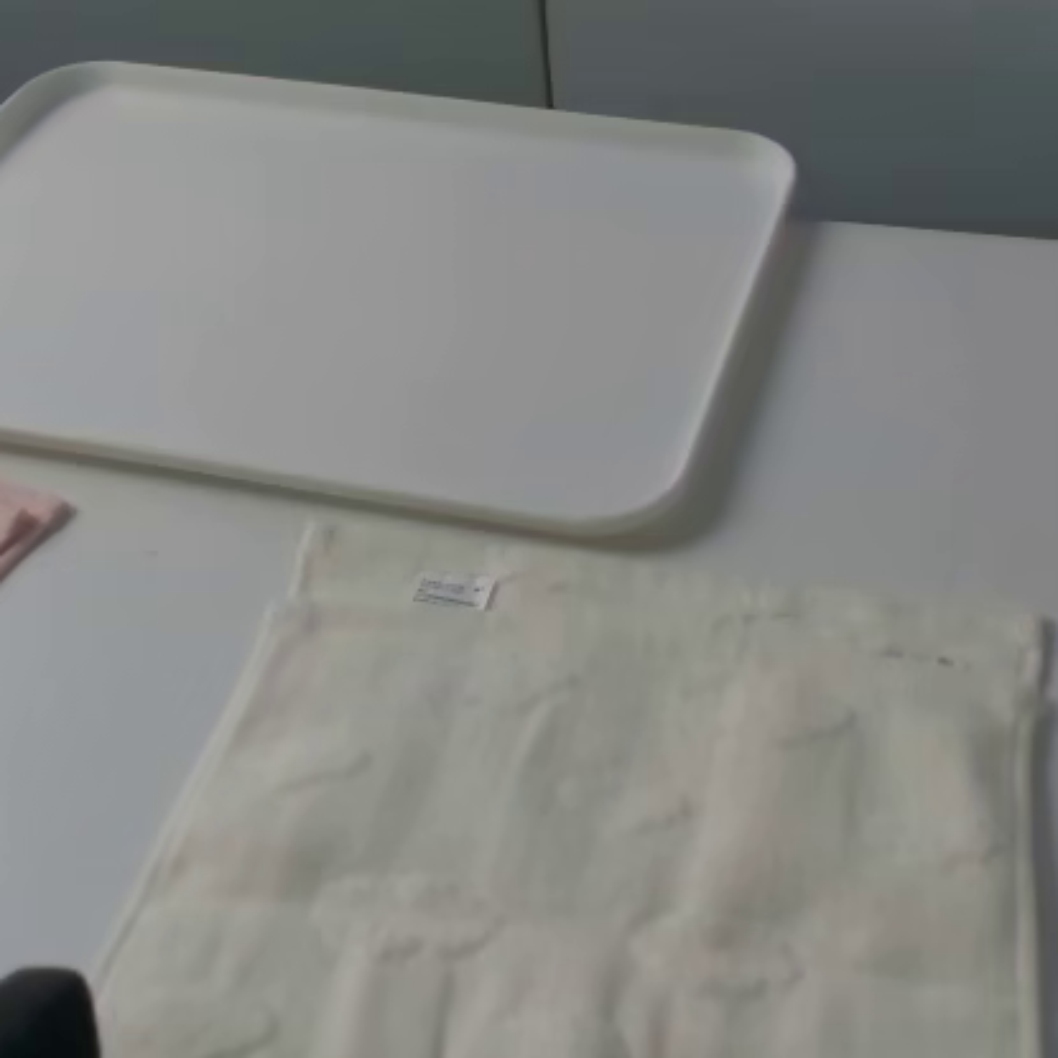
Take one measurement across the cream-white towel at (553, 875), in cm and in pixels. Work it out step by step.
Physical size ≈ 23.7 cm
Edge pixels: (149, 875), (1028, 875)
Size in pixels = 1028 - 149 = 879 px
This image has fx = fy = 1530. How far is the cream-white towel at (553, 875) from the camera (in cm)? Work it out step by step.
Depth = focal length · physical size / size in pixels = 1530 · 23.7 / 879 = 41.3 cm
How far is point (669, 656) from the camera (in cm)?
47.0
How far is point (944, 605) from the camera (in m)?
0.480
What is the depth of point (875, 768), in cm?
43.5
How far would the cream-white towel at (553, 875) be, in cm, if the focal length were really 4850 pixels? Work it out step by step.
Depth = focal length · physical size / size in pixels = 4850 · 23.7 / 879 = 130.8 cm
